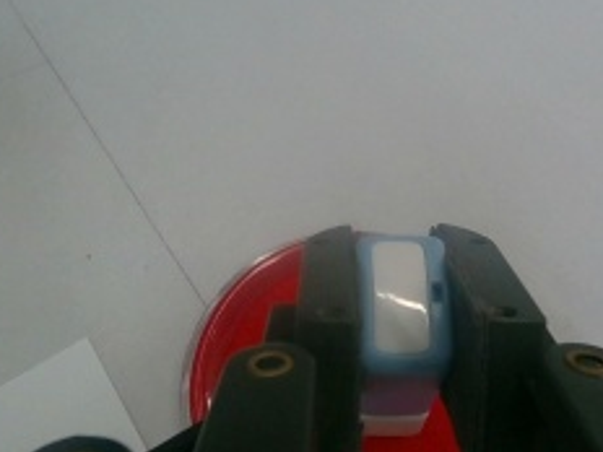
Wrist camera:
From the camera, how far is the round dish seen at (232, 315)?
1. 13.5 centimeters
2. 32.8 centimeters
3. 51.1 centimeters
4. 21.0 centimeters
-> 1. 13.5 centimeters
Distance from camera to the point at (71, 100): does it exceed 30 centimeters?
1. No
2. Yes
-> 1. No
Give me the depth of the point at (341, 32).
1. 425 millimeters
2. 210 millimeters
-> 2. 210 millimeters
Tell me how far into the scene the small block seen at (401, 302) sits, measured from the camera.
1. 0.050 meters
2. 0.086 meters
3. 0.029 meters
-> 2. 0.086 meters
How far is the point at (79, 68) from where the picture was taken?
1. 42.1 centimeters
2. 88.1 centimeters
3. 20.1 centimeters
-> 3. 20.1 centimeters
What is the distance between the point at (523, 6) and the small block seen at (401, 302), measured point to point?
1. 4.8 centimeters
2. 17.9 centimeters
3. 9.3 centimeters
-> 2. 17.9 centimeters
